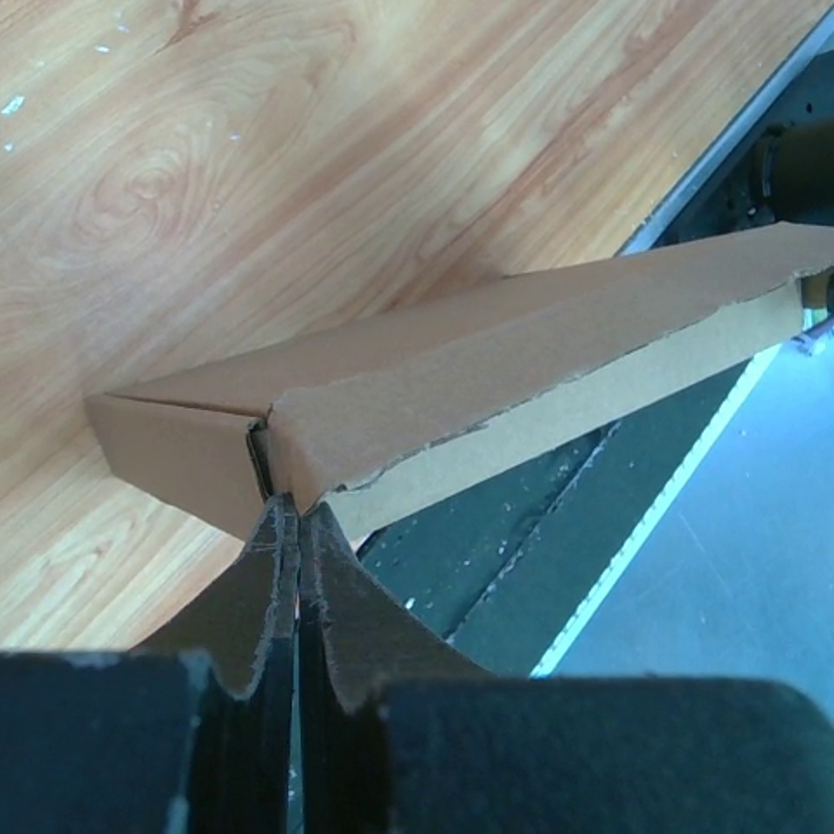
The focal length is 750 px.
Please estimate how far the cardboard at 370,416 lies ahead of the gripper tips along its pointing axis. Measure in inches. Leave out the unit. 0.5
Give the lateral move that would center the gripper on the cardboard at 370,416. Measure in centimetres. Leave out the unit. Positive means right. +1.4
